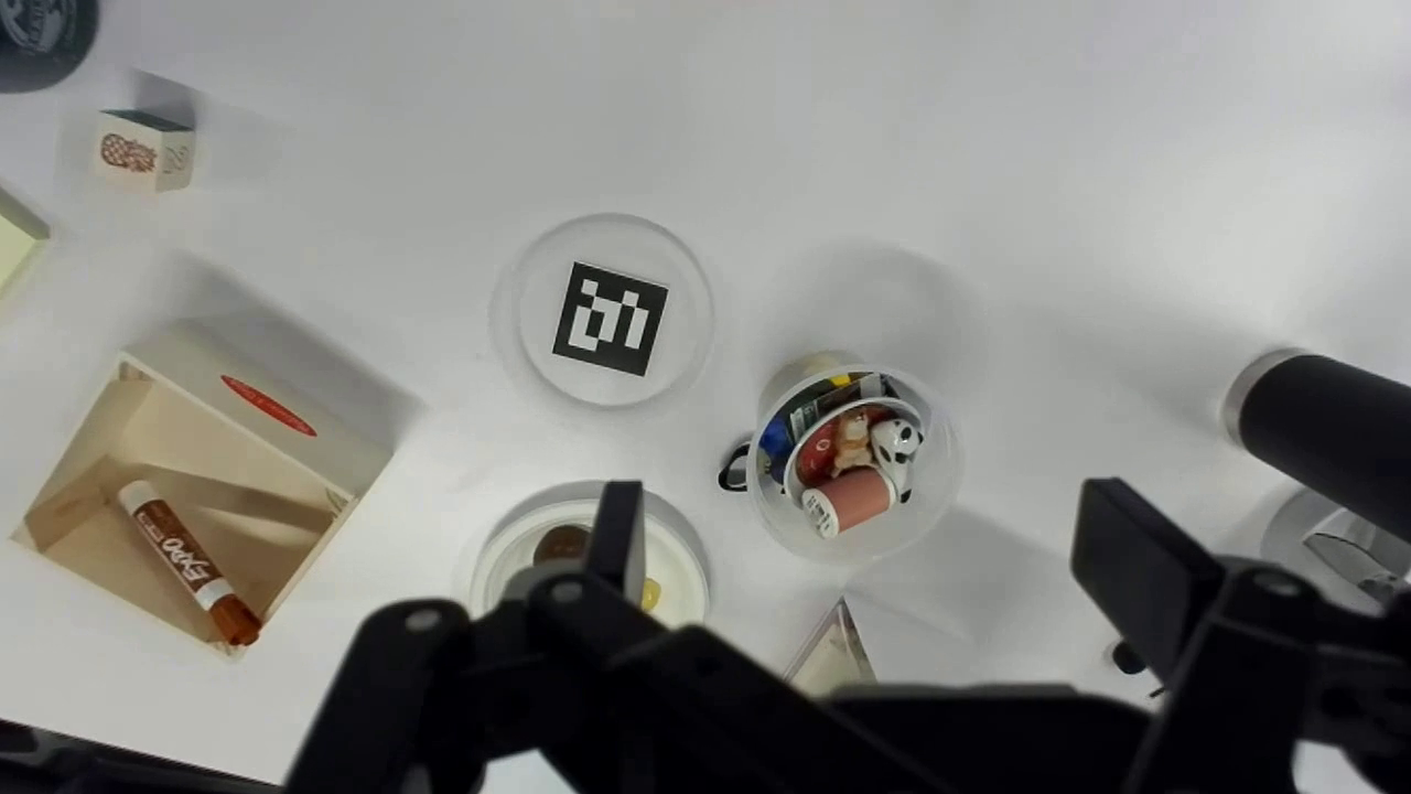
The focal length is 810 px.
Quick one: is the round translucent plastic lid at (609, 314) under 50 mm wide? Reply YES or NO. NO
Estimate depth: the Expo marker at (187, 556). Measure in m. Close to 0.45 m.
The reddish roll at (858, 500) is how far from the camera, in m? I'd say 0.43 m.
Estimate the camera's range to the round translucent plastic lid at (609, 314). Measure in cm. 47 cm or so.
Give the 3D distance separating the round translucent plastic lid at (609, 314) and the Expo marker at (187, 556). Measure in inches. They're about 11 in apart.
